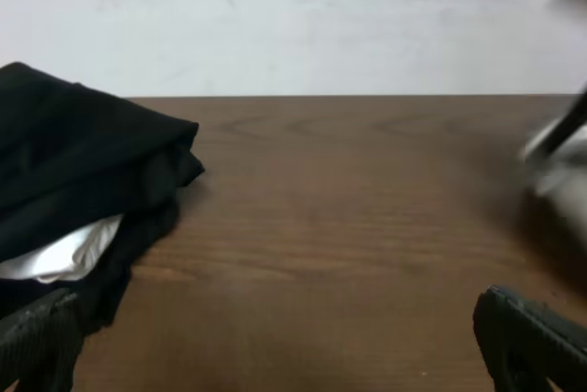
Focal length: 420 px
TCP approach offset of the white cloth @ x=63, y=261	12.1 cm
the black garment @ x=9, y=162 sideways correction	18.0 cm left
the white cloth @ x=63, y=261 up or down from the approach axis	down
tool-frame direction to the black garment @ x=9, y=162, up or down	down
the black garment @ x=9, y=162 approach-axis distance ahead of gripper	17.4 cm
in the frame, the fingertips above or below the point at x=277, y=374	above
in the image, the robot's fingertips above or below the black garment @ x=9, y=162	below
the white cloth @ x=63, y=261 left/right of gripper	left
